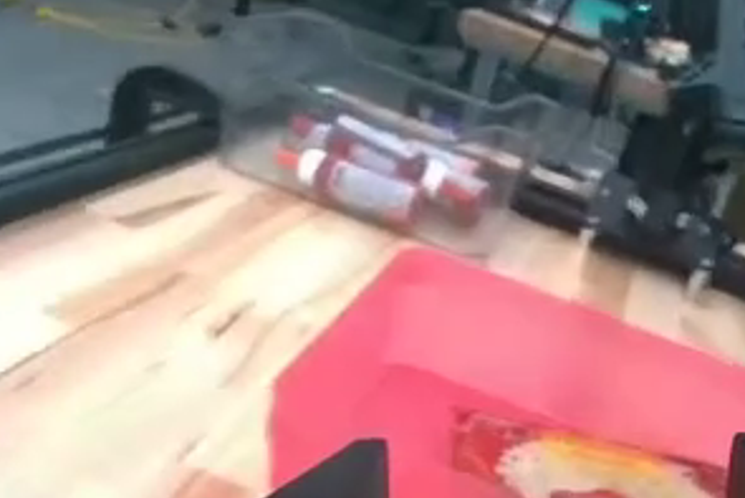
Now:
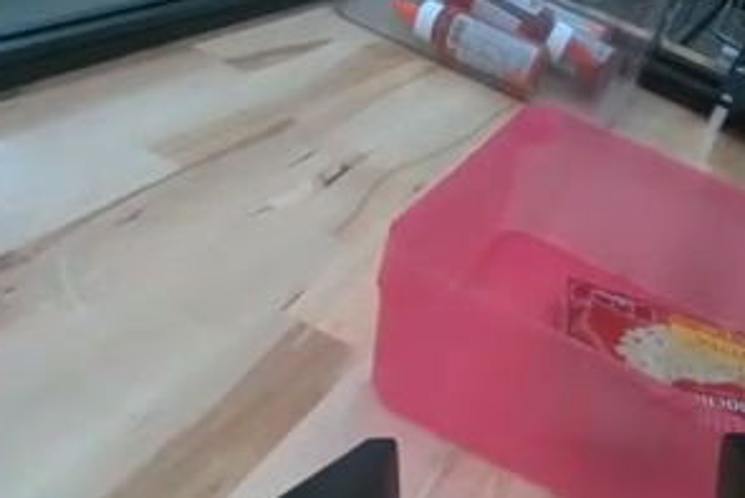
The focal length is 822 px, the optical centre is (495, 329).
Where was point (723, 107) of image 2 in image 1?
[589, 228]
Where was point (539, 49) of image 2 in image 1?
[415, 188]
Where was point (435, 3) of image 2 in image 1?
[316, 152]
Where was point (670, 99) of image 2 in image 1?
[542, 222]
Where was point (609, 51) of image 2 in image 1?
[482, 186]
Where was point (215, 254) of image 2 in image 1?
[112, 411]
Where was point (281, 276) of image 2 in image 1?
[177, 427]
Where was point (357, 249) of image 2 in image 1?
[250, 393]
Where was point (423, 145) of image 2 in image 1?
[310, 287]
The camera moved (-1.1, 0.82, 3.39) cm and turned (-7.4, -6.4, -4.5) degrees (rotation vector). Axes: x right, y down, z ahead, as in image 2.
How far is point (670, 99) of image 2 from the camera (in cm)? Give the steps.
In image 1: (542, 222)
Lens distortion: small
Without the rotation = (542, 222) rotated by (7.4, 6.4, 4.5) degrees = (650, 117)
Shift in x = 650 − 670 = -20 px
Pixels from centre = 650 − 495 = 155 px
Depth = (focal length × move right − pixels from centre × move ahead) / shift = (822 × (-1.1) − 155 × 3.39) / (-20) = (-904.2 − 525.45) / (-20) = -1429.65 / (-20) = 71.5 cm
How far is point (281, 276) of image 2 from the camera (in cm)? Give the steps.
In image 1: (177, 427)
Lens distortion: small
Without the rotation = (177, 427) rotated by (7.4, 6.4, 4.5) degrees = (278, 298)
Shift in y = 298 − 276 = 22 px
Pixels from centre = 298 − 329 = -31 px
Depth = (focal length × move down − pixels from centre × move ahead) / shift = (822 × 0.82 − (-31) × 3.39) / 22 = (674.04 − (-105.09)) / 22 = 779.13 / 22 = 35.4 cm
